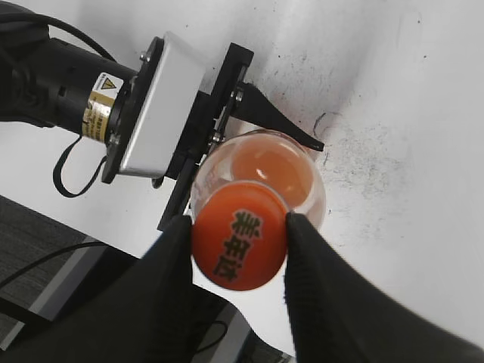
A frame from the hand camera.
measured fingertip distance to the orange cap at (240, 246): 1.3 cm
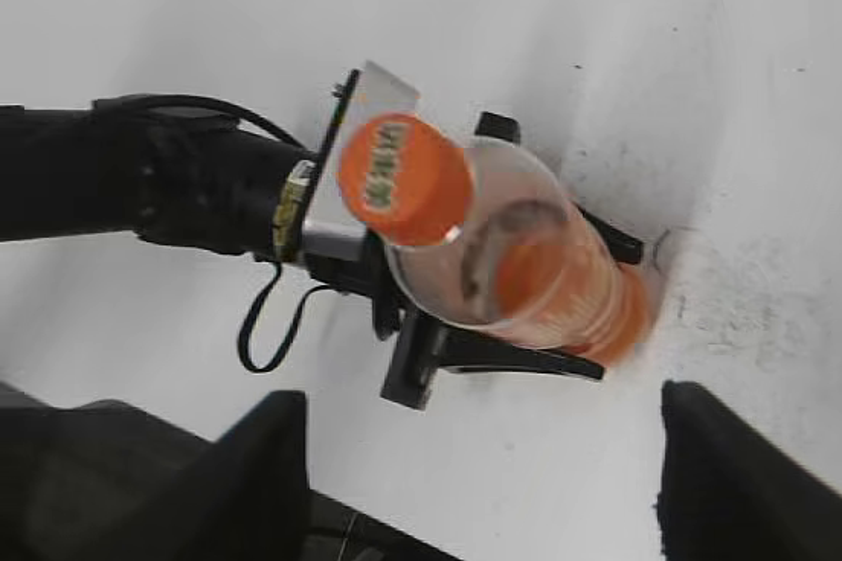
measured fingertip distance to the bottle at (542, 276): 10.4 cm
